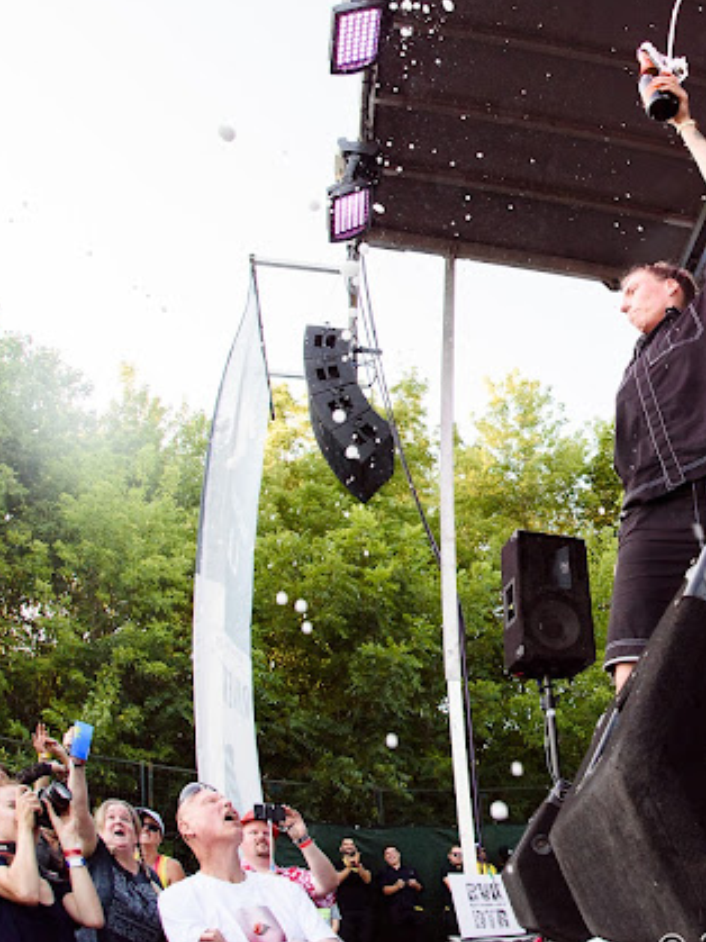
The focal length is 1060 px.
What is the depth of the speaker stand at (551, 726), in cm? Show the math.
Opposite edges: (545, 677), (556, 787)
Actual size: about 39.4 cm
Apparent size = sqrt((556 - 545)^2 + (787 - 677)^2) = 111 px
Depth = focal length * actual size / apparent size = 1060 * 39.4 / 111 = 376.3 cm
